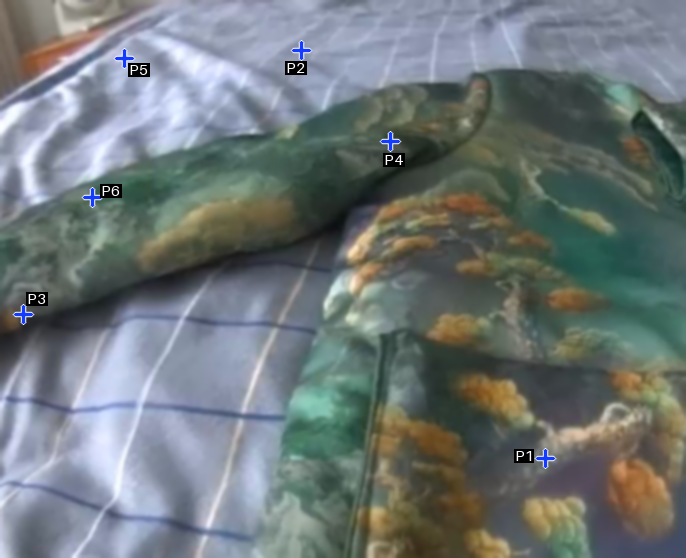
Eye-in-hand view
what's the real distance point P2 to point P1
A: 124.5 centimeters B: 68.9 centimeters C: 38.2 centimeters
B
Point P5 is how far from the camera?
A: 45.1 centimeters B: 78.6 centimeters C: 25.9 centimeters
B
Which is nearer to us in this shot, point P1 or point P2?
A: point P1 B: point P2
A
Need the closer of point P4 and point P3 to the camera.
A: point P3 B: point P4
A
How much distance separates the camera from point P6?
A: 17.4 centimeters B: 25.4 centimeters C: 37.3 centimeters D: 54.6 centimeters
C
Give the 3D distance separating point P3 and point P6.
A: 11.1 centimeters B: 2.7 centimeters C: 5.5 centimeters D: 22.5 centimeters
A
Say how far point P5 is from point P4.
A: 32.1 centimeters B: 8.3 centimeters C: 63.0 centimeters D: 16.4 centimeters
C
